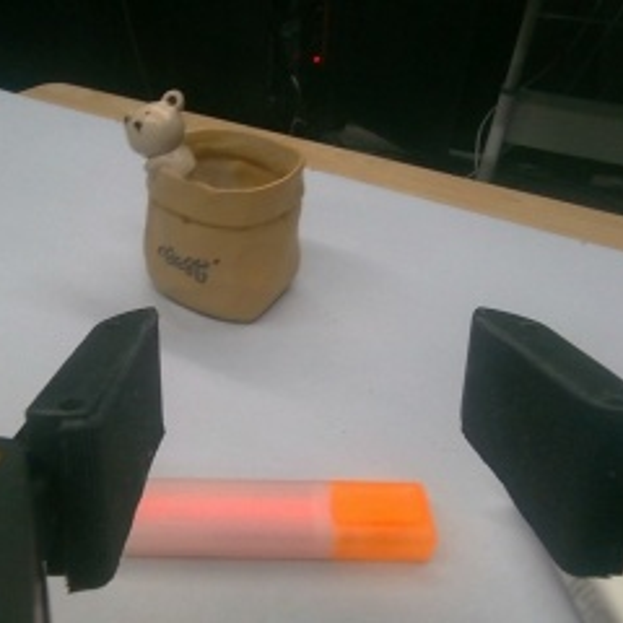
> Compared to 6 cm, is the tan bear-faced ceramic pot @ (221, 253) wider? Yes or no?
yes
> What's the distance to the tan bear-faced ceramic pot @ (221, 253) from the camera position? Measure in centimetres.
about 26.7 cm
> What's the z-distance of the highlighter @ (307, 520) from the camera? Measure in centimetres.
about 19.1 cm
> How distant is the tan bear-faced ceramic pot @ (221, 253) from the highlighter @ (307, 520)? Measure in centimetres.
about 12.9 cm
